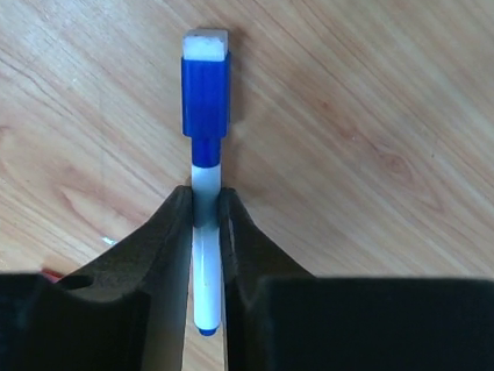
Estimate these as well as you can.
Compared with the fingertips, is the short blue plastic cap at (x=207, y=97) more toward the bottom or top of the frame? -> top
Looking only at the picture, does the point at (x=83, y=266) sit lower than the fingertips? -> yes
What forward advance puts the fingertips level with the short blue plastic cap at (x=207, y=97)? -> 0.008 meters
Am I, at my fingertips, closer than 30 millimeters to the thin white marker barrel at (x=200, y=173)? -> yes
